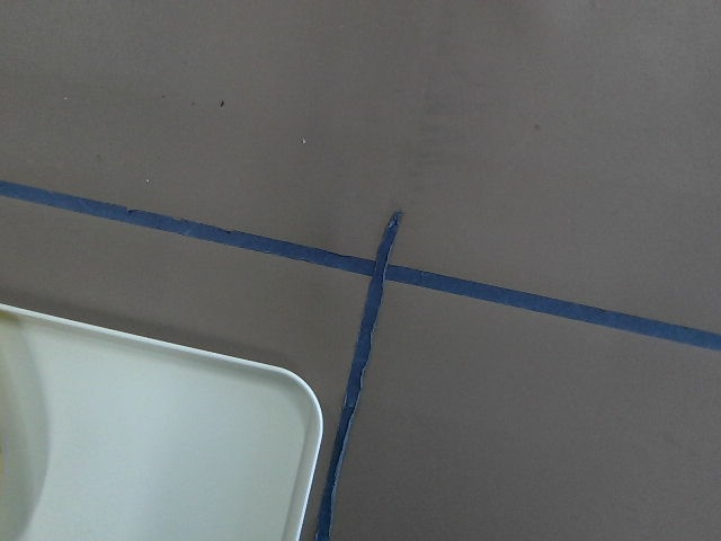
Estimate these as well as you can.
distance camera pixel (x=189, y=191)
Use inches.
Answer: Approx. 13.3 inches
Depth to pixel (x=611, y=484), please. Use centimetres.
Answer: Approx. 30.6 centimetres
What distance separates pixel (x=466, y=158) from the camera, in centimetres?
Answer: Approx. 33.3 centimetres
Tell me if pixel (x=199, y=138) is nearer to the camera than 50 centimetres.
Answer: Yes
